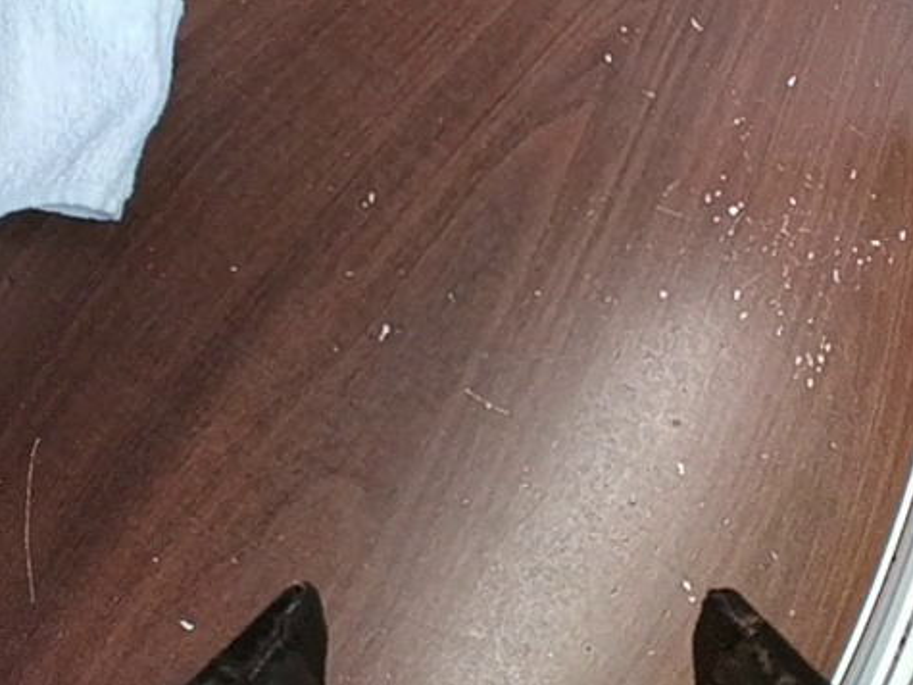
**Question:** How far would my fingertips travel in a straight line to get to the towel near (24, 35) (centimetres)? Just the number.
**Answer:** 21.1

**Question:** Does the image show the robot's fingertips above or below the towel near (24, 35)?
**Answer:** below

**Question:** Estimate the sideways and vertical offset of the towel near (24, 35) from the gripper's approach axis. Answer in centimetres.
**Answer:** left: 15.3, up: 9.6

